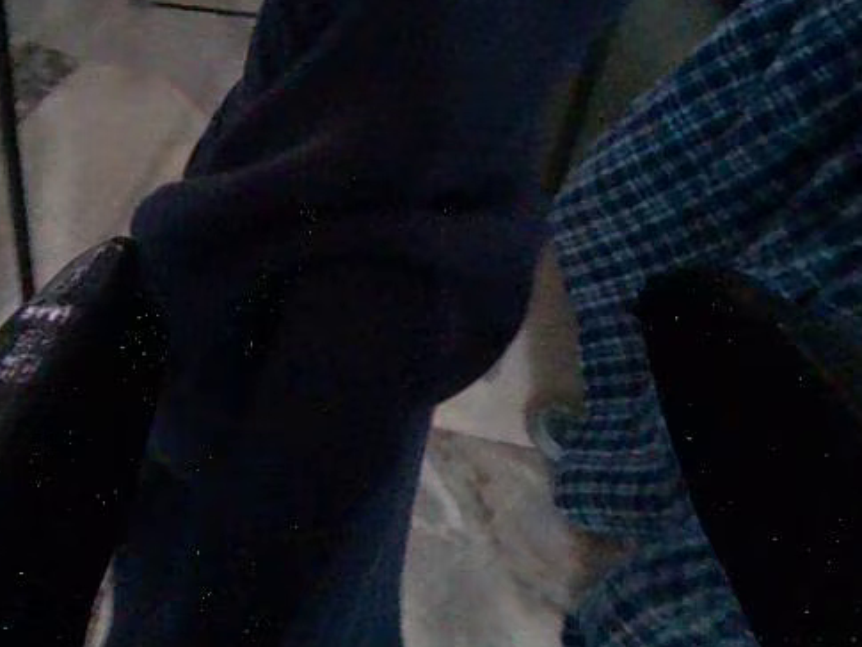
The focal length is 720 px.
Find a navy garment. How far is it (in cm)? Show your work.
Pixel: (338, 255)
Opposite edges: (161, 189), (523, 311)
Size in the image = √((523 − 161)² + (311 − 189)²) = 382 px
Physical size ≈ 5.2 cm
Distance = focal length × physical size ÷ size in the image = 720 × 5.2 ÷ 382 = 9.8 cm
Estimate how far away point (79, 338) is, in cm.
7.2
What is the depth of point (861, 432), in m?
0.062
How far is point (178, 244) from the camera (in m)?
0.095
